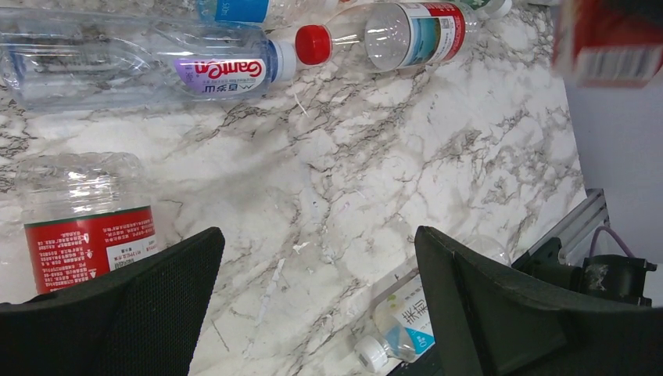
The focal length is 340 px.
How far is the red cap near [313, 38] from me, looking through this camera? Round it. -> Approximately 28 cm.
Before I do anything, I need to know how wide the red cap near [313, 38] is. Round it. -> Approximately 3 cm.
